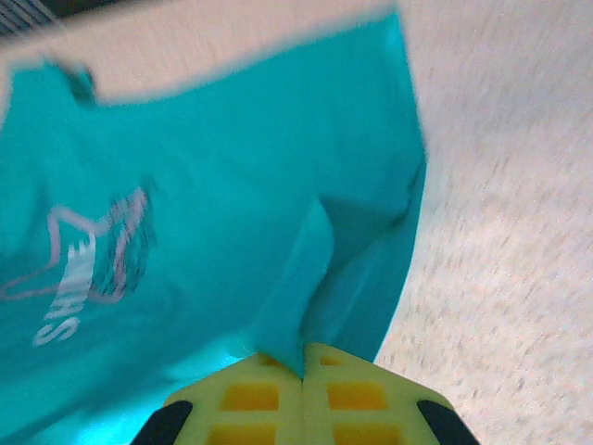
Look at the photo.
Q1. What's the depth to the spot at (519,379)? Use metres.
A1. Depth: 0.264 metres.

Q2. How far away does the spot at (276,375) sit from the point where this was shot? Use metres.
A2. About 0.074 metres from the camera.

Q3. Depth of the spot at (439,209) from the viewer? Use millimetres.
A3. Around 308 millimetres.

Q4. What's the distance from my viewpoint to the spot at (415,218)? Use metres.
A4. I'd estimate 0.307 metres.

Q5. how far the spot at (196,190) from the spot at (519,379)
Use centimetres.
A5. That's roughly 33.0 centimetres.

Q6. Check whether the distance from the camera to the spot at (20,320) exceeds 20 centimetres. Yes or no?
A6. Yes.

